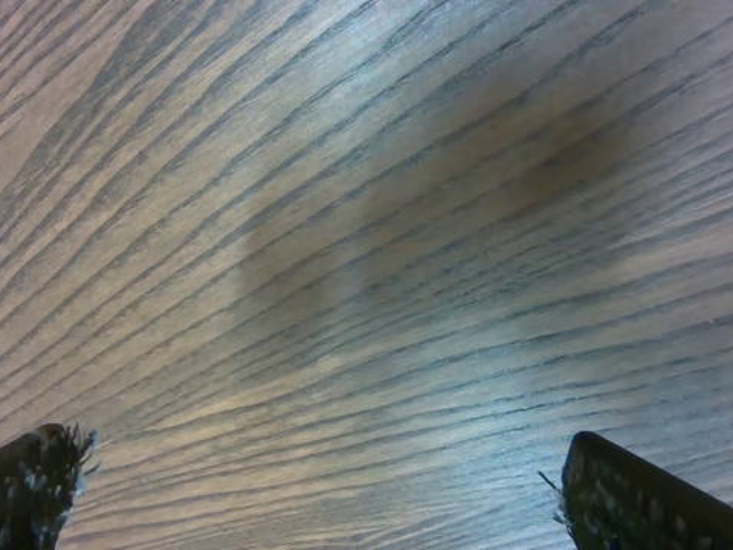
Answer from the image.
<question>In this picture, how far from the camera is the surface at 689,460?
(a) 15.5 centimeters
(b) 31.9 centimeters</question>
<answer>a</answer>
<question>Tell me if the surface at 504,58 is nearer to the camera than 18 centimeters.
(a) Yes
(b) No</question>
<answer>a</answer>
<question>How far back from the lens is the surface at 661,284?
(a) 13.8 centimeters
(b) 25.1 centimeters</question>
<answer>a</answer>
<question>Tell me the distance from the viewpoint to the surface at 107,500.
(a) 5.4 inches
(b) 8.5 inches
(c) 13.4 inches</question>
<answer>b</answer>
